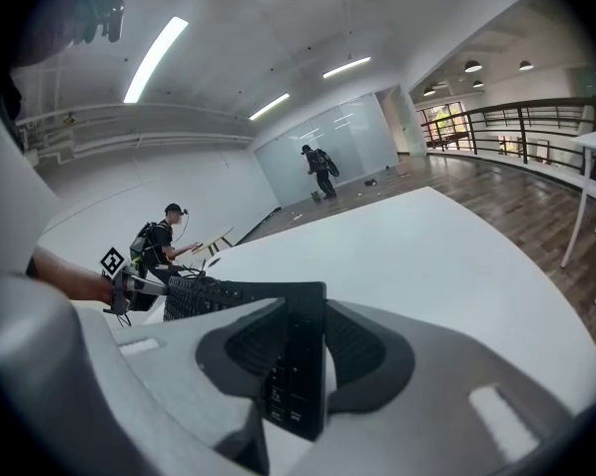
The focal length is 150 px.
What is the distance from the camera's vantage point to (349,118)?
10.453 ft

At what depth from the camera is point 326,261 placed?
0.261 m

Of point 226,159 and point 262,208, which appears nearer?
point 226,159

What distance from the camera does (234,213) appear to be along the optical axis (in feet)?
11.250

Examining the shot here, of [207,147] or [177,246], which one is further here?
[207,147]

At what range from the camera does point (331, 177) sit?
161.05 inches

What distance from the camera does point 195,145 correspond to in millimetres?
2714

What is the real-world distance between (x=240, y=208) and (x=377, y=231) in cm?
376.1

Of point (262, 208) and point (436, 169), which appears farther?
point (262, 208)

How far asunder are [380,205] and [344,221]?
3.88 inches

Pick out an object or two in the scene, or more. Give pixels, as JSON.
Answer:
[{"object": "keyboard", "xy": [213, 296]}]

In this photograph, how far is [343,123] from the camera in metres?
3.292

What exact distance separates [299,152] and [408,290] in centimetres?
457.3

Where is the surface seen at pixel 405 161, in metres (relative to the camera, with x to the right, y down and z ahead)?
(3.009, -2.152, 3.363)

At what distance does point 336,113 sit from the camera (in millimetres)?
3206

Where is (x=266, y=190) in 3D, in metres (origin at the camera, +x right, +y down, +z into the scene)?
(-1.002, -1.480, 4.539)

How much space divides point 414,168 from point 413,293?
380.1cm

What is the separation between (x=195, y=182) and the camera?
105.01 inches
